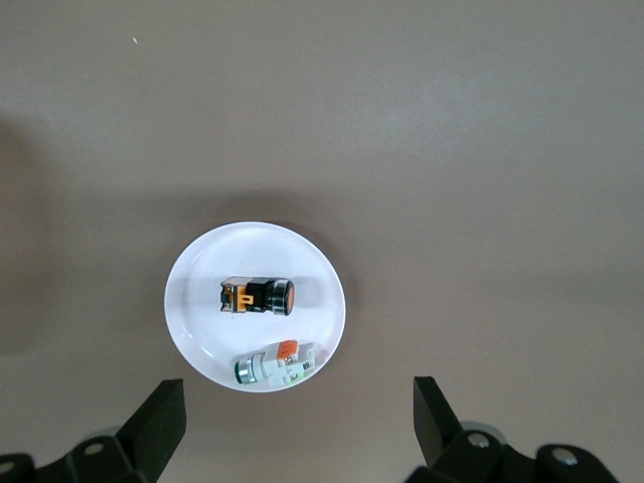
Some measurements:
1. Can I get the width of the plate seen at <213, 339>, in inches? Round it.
7
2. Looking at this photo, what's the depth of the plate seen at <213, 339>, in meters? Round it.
0.42
